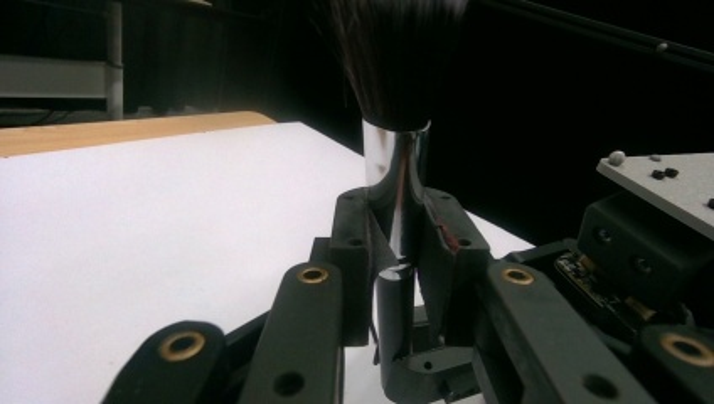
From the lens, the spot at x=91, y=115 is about 1648 mm away.
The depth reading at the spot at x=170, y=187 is 350 mm.
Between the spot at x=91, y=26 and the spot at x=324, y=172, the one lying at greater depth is the spot at x=91, y=26.
